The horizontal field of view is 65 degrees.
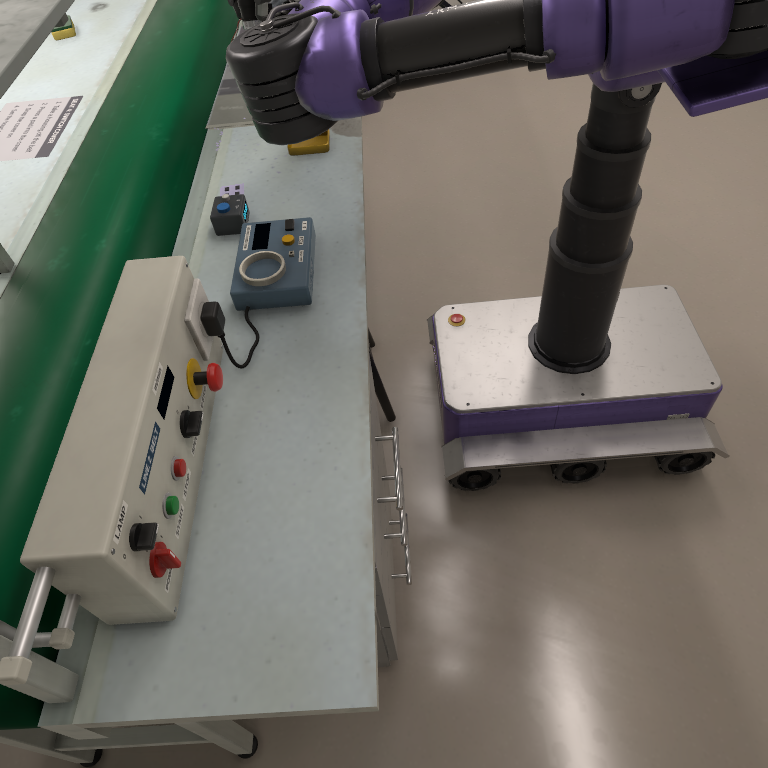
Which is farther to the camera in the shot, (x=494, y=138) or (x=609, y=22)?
(x=494, y=138)

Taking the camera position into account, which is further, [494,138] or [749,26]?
[494,138]

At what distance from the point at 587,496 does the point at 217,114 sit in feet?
4.398

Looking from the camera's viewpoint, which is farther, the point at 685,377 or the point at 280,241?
the point at 685,377

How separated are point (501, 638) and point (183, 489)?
3.056 ft

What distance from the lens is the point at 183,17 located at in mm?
1866

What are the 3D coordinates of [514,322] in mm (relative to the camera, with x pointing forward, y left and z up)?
(1604, -350, 165)

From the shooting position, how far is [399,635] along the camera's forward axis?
1394 mm

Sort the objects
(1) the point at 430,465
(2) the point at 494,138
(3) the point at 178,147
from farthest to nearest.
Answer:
(2) the point at 494,138, (1) the point at 430,465, (3) the point at 178,147

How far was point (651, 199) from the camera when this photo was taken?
2333 millimetres

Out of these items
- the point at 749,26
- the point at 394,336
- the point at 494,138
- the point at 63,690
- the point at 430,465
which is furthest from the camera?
the point at 494,138

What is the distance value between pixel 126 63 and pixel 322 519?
1.557 m

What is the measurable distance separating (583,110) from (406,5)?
7.429ft

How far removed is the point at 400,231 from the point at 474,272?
1.220 ft

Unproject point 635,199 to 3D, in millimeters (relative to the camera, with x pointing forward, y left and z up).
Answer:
(1161, -488, 358)

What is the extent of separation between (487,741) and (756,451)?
1039 millimetres

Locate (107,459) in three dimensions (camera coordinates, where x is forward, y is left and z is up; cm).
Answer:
(61.3, 28.3, -7.7)

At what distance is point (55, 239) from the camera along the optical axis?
1.185 metres

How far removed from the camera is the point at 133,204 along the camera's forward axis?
124.1 cm

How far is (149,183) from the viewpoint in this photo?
1286mm

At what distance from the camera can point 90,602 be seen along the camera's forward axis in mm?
635

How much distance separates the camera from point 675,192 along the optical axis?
7.703ft

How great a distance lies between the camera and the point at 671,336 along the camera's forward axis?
1.523m
